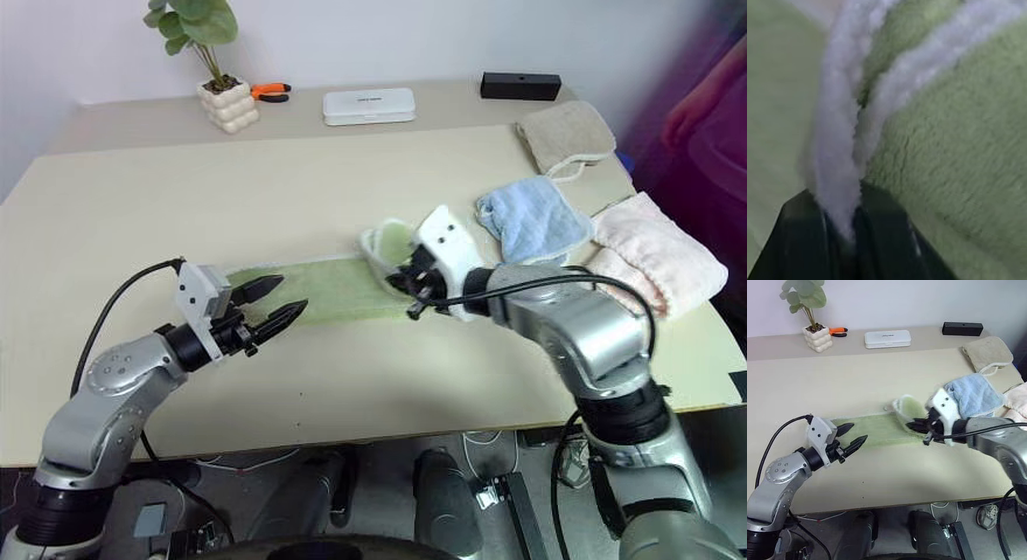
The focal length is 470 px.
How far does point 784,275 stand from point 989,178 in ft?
0.167

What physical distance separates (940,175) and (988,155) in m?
0.011

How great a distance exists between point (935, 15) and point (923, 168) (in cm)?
3.2

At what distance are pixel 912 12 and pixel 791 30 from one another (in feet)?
0.499

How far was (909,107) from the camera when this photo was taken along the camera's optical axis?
9.9cm

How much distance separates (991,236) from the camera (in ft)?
0.329

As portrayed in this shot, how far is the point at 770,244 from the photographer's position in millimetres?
71

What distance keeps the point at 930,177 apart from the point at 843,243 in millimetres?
29

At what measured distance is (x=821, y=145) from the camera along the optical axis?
0.082m

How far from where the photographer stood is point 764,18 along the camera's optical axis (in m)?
0.244

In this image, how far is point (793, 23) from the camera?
244mm

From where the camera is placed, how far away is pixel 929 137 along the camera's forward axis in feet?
0.323

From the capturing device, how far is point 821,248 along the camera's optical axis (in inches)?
2.69

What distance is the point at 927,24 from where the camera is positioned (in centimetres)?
10.2

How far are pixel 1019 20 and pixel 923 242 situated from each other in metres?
0.055

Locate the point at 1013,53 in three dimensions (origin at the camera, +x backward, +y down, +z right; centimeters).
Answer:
(-10.4, -1.7, 2.5)

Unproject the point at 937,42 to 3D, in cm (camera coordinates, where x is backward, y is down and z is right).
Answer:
(-10.1, -2.0, 1.0)

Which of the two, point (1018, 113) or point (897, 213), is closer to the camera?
point (897, 213)

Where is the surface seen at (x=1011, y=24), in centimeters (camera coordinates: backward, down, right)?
(-10.4, -2.3, 2.4)
